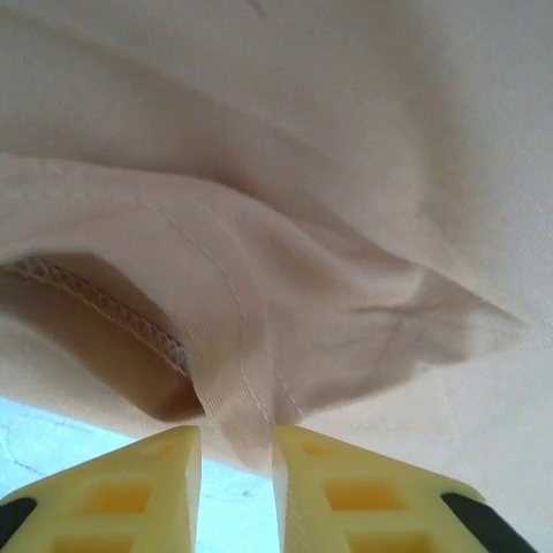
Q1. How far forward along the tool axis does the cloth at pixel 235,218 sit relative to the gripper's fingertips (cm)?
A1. roughly 1.6 cm

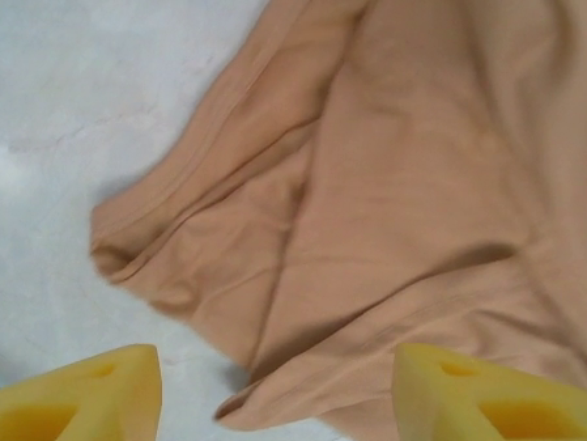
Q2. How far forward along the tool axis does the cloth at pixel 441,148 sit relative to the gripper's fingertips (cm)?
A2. roughly 12.6 cm

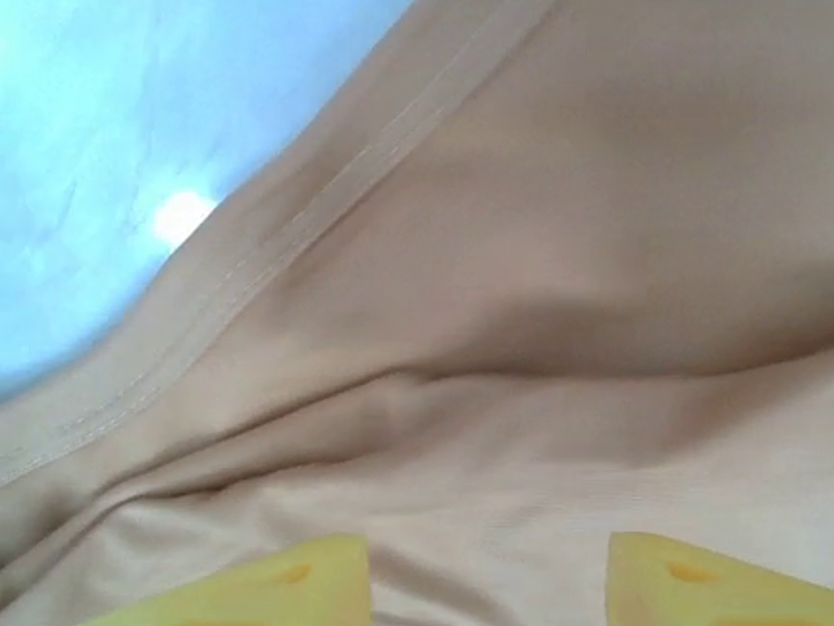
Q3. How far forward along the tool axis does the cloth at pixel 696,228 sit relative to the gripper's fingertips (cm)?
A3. roughly 3.9 cm

